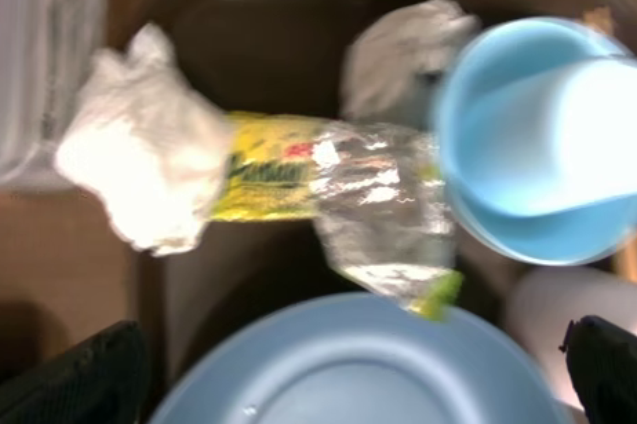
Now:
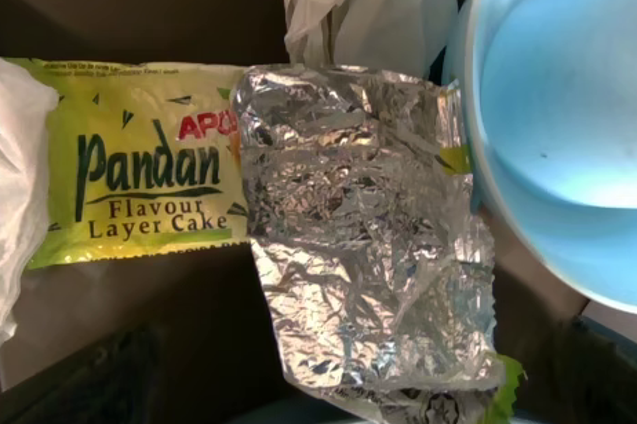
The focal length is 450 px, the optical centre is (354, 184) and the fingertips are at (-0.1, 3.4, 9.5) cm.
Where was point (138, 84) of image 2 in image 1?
[269, 125]
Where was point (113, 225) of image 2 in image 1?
[243, 200]
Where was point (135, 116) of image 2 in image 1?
[264, 142]
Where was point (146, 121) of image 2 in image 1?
[270, 145]
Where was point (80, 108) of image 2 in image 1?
[236, 136]
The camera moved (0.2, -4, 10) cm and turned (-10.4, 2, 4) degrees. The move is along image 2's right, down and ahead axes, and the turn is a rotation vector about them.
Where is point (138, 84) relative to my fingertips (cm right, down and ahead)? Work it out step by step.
Match in image 1: (269, 125)
Lens distortion: small
With the camera's turn undone = (269, 125) rotated by (10.4, -2, -4) degrees = (242, 45)
Shift in x = 242 - 138 = 104 px
Pixels from centre = 242 - 354 = -112 px
Depth = (focal length * move right - pixels from centre * move ahead) / shift = (450 * 0.2 - (-112) * 10) / 104 = (90 - (-1120)) / 104 = 1210 / 104 = 11.6 cm
Right of the camera = (x - centre x) * depth / focal length = (138 - 354) * 11.6 / 450 = -5.6 cm
Down from the camera = (y - centre y) * depth / focal length = (84 - 184) * 11.6 / 450 = -2.6 cm
Offset = (right, down, depth) - fingertips = (-5.6, -2.6, 11.6) - (-0.1, 3.4, 9.5) = (-5.5, -6.0, 2.1) cm
If I closed now, would that point be between the fingertips? no
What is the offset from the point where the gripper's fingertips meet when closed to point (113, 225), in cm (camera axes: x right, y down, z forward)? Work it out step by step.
Match in image 1: (243, 200)
Lens distortion: small
With the camera's turn undone = (243, 200) rotated by (10.4, -2, -4) degrees = (224, 126)
Shift in x = 224 - 113 = 111 px
Pixels from centre = 224 - 354 = -130 px
Depth = (focal length * move right - pixels from centre * move ahead) / shift = (450 * 0.2 - (-130) * 10) / 111 = (90 - (-1300)) / 111 = 1390 / 111 = 12.5 cm
Right of the camera = (x - centre x) * depth / focal length = (113 - 354) * 12.5 / 450 = -6.7 cm
Down from the camera = (y - centre y) * depth / focal length = (225 - 184) * 12.5 / 450 = 1.1 cm
Offset = (right, down, depth) - fingertips = (-6.7, 1.1, 12.5) - (-0.1, 3.4, 9.5) = (-6.6, -2.3, 3.0) cm
If I closed now, would that point be between the fingertips? no
